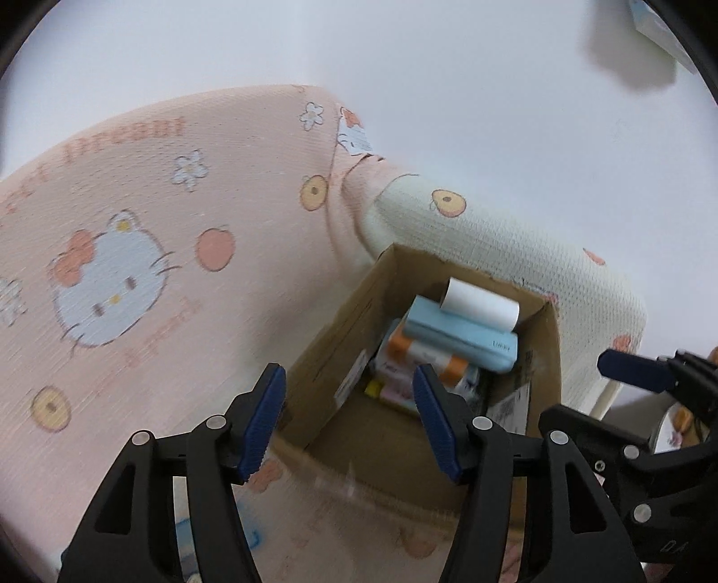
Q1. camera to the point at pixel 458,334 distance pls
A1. 12.1 inches.

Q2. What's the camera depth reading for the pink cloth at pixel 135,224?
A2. 10.6 inches.

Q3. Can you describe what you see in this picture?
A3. An open cardboard box with a few small packages and a white roll inside sits on a pink blanket printed with a cartoon cat, flowers and fruit, with black and blue gripper fingers in the foreground.

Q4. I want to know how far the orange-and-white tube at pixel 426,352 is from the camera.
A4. 12.8 inches.

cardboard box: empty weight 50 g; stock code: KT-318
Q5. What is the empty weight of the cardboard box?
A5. 50 g

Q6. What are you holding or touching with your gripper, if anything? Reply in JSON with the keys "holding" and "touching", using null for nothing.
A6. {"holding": null, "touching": null}

